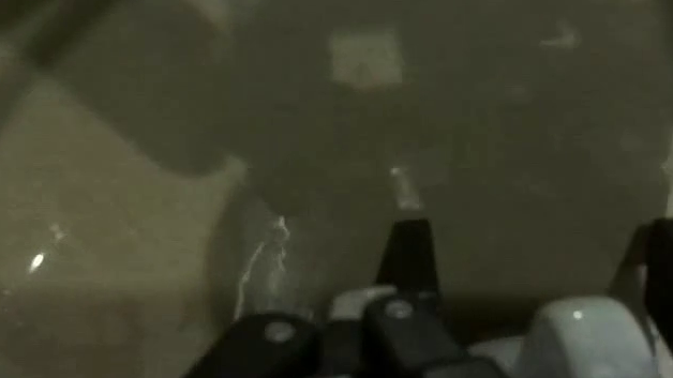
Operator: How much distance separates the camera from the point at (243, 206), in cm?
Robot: 16.4 cm
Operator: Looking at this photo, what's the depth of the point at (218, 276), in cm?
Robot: 17.0 cm
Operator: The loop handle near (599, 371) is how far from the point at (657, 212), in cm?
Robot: 5.2 cm
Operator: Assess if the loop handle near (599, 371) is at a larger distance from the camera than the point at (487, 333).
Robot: no
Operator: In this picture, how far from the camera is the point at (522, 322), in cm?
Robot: 17.7 cm
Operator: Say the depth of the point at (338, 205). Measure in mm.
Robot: 164 mm
